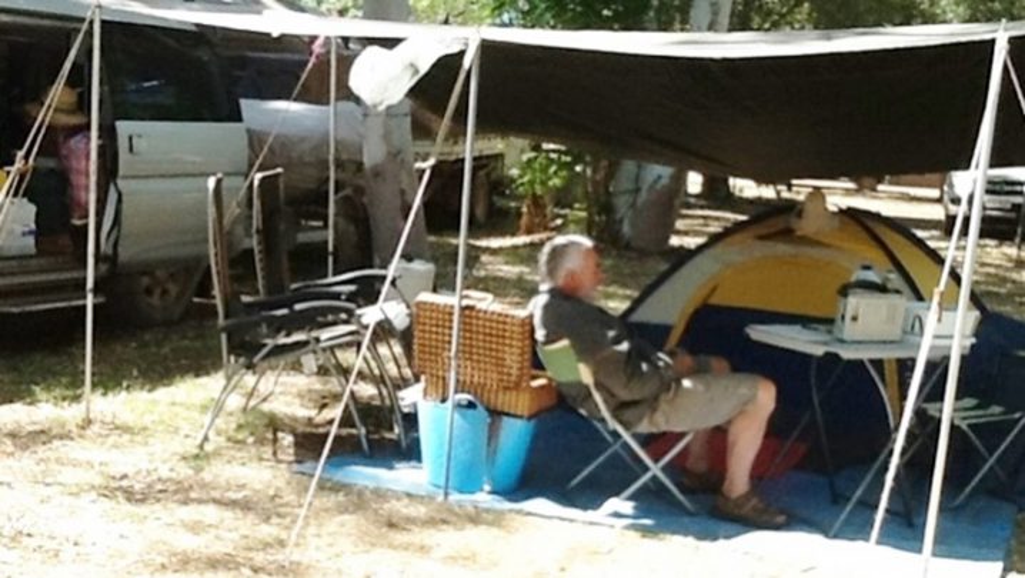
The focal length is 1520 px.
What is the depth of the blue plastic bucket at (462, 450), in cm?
561.7
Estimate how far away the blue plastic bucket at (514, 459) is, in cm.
563.7
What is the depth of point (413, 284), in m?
7.53
